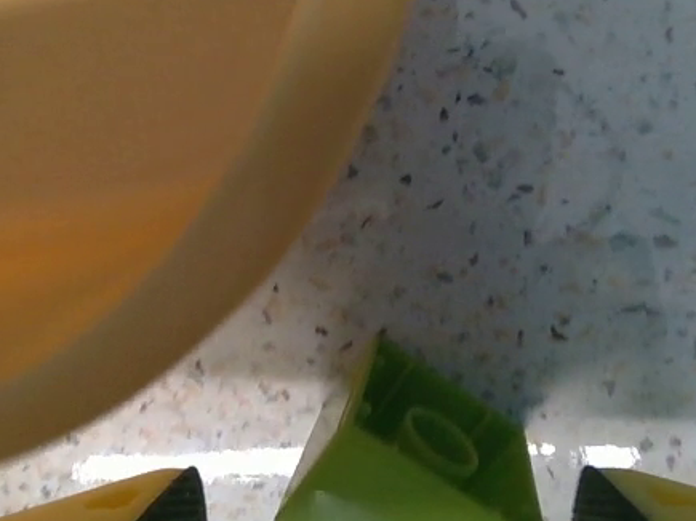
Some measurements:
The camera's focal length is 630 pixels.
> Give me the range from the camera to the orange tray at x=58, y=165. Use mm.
108
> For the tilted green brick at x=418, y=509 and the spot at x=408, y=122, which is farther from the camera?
spot at x=408, y=122
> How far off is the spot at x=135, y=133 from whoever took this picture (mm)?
104
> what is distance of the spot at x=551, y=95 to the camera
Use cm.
9.5
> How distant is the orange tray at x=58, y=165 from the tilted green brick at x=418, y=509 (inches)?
3.2
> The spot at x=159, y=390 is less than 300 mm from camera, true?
Yep.
